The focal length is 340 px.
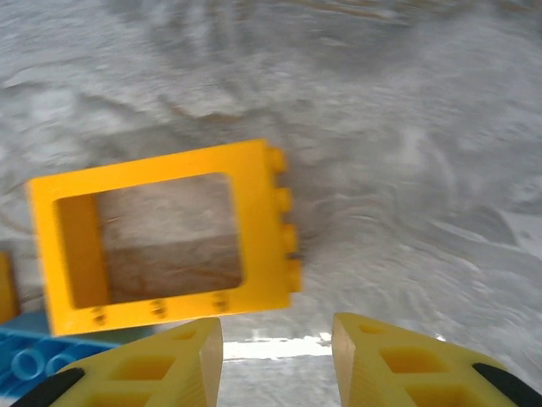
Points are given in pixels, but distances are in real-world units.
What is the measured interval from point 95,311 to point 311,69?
136 millimetres

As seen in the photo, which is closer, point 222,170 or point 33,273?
point 222,170

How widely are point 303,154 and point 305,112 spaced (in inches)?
0.75

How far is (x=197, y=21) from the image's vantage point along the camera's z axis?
0.502 feet

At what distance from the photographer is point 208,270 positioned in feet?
0.522

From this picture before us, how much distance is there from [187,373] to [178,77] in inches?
5.22

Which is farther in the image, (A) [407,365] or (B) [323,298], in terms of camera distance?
(B) [323,298]

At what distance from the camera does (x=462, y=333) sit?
0.495 ft

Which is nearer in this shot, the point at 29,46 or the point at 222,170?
the point at 222,170

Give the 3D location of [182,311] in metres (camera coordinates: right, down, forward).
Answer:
(-0.034, 0.042, 0.129)

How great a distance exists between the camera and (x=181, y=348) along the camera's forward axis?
0.236ft

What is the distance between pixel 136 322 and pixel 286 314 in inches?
2.60

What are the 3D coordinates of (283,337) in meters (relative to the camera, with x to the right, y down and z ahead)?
(0.006, 0.063, 0.158)

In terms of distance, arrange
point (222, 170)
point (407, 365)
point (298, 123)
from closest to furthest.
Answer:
point (407, 365)
point (222, 170)
point (298, 123)

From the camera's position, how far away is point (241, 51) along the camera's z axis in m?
0.152

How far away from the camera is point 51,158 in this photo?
0.163 metres

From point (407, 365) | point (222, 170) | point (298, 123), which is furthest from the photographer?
point (298, 123)

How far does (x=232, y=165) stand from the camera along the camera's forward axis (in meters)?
0.124

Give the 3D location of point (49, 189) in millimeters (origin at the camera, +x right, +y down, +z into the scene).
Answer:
(-87, -5, 131)

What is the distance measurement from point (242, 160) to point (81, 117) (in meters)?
0.093

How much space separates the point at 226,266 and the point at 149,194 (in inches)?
1.98

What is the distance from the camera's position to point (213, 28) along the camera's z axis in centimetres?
15.3

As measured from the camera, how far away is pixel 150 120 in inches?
6.21
